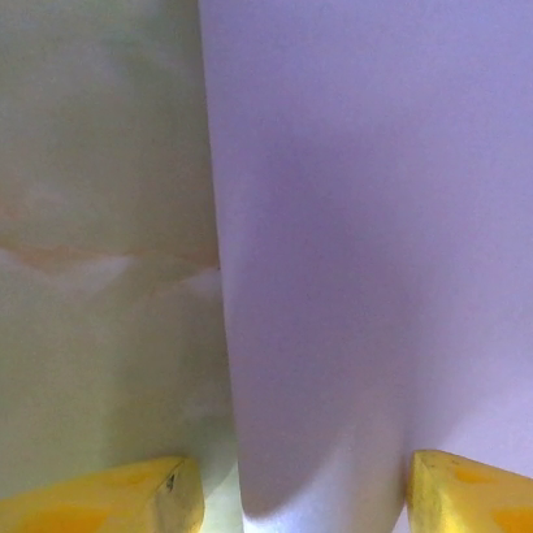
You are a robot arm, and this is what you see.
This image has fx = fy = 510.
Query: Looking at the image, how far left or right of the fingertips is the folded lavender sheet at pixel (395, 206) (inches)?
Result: 0.7 in to the right.
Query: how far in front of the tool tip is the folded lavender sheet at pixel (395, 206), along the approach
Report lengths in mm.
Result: 17 mm.
